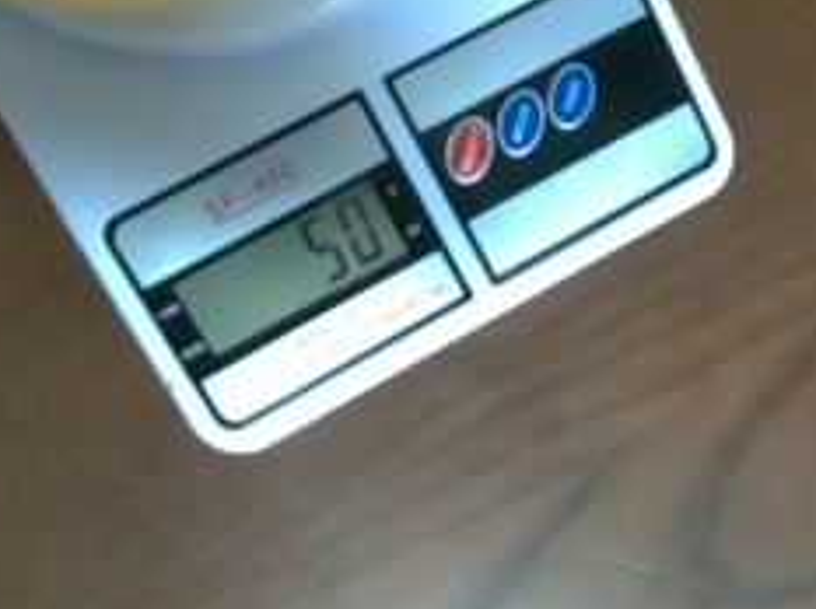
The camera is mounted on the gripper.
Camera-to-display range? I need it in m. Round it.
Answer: 0.27 m
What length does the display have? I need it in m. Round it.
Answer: 0.05 m
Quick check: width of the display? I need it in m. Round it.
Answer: 0.02 m
